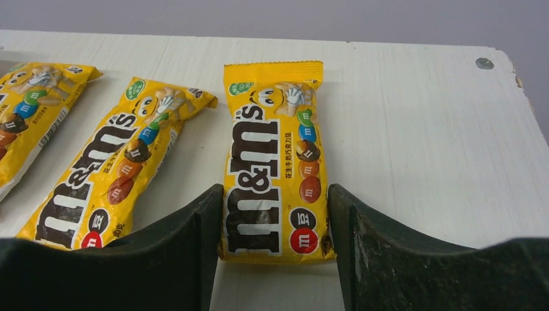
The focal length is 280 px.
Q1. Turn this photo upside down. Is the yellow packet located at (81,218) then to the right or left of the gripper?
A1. right

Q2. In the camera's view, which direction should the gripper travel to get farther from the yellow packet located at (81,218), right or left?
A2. right

